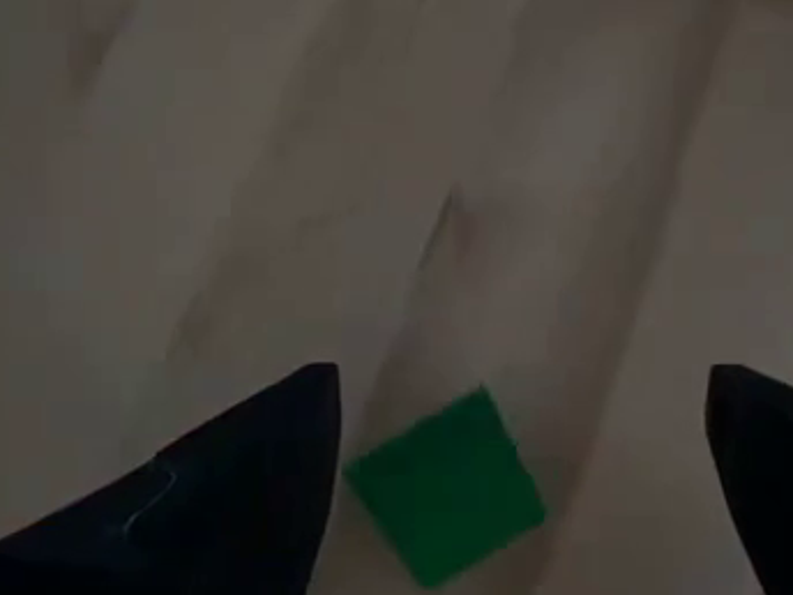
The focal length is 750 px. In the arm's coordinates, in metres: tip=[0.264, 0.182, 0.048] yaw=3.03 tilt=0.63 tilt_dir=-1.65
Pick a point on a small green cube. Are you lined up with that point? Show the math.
Small green cube: at (446, 485)
Going straight down, the gripper lands at: (513, 422)
Offset right in the picture ≈ -0.015 m
Offset up in the picture ≈ -0.014 m
Picture right, in the arm's axes = (cos(yaw), sin(yaw)) = (cos(3.03), sin(3.03)) = (-0.994, 0.111)
Picture up, in the arm's axes = (-sin(yaw), cos(yaw)) = (-0.111, -0.994)
Move = offset right × picture right + offset up × picture up = -0.015 × (-0.994, 0.111) + (-0.014) × (-0.111, -0.994) = (0.016, 0.012) m
Target = tip + move = (0.264, 0.182) + (0.016, 0.012) = (0.280, 0.194) m
Length of the move = √(0.016² + 0.012²) = 0.02000 m
Lined up (within 0.02 m)? 0.02000 ≥ 0.02, so no
